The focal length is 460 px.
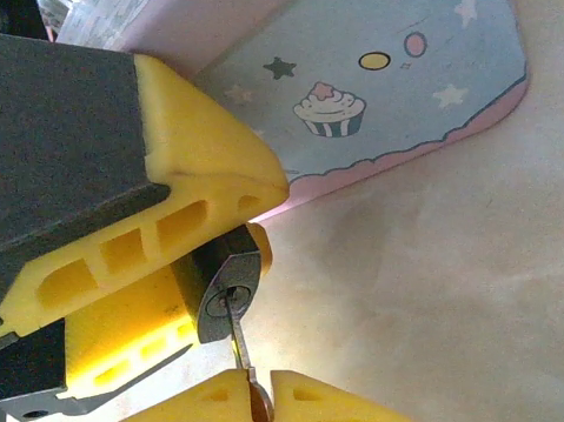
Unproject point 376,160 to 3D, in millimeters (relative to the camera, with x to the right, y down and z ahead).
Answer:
(26, -14, 129)

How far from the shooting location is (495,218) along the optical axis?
103 mm

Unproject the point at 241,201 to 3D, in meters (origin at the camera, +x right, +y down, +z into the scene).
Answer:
(-0.008, -0.002, 0.095)

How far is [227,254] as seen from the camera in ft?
0.311

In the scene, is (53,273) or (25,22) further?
(25,22)

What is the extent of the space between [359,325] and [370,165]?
0.044 metres

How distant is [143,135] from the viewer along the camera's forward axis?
0.260 ft

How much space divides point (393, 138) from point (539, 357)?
0.198ft

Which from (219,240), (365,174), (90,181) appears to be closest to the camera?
(90,181)

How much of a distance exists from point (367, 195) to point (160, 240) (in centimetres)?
6.9

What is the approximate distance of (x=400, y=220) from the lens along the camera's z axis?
4.77 inches

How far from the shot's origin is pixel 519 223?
0.324ft

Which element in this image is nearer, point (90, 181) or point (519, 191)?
point (90, 181)

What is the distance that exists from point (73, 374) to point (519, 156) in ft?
0.362

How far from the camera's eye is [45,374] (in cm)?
9.7

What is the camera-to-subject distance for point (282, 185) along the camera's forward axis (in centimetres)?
9.9

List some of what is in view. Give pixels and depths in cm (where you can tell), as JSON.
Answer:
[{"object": "small dark grey padlock", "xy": [229, 294], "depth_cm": 10.3}, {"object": "key", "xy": [241, 345]}, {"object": "pale blue cartoon tin", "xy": [392, 76], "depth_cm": 10.6}]

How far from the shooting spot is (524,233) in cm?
9.7
